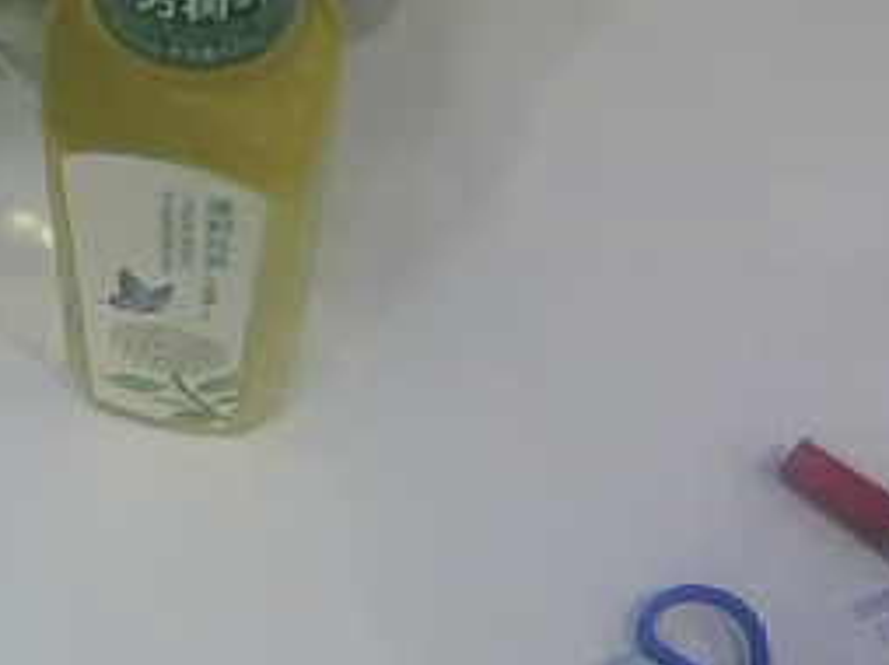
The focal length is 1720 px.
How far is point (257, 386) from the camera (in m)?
0.437
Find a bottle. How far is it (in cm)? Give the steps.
Pixel: (194, 57)
Edge pixels: (47, 38), (342, 75)
Span in the image = √((342 − 47)² + (75 − 38)²) = 297 px
Physical span ≈ 6.0 cm
Distance from the camera = focal length × physical span ÷ span in the image = 1720 × 6.0 ÷ 297 = 34.7 cm
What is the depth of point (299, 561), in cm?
45.0
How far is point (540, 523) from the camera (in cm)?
46.0
